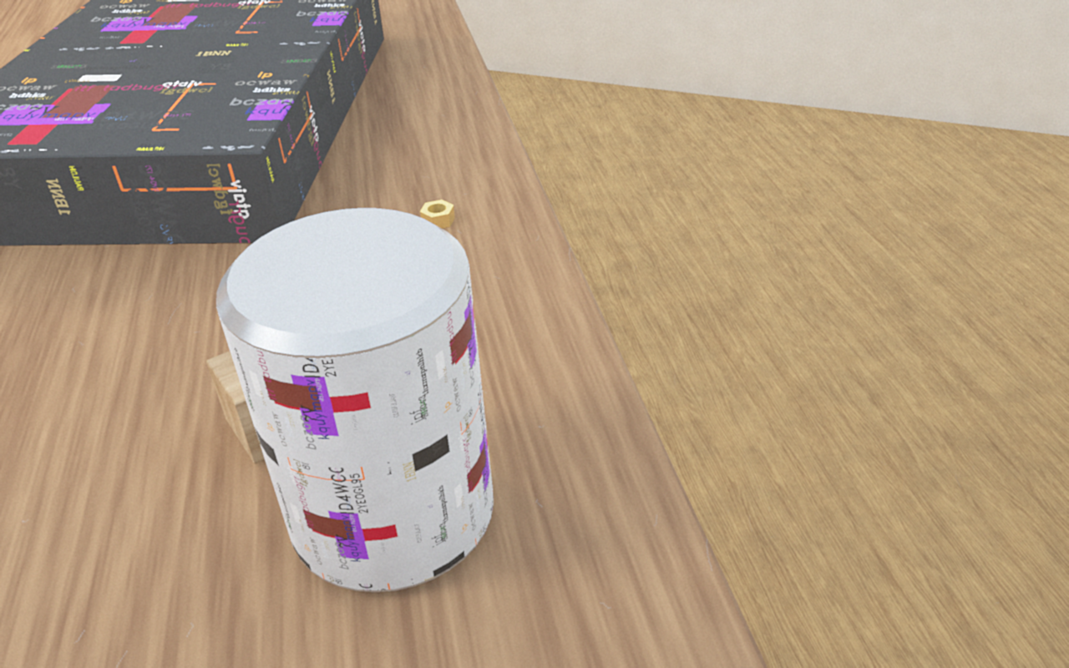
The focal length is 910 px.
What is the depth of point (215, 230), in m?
0.486
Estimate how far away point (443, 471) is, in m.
0.284
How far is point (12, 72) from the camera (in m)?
0.558
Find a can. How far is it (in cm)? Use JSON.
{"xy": [365, 392], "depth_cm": 25.1}
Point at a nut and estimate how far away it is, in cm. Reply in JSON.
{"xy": [438, 213], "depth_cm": 49.0}
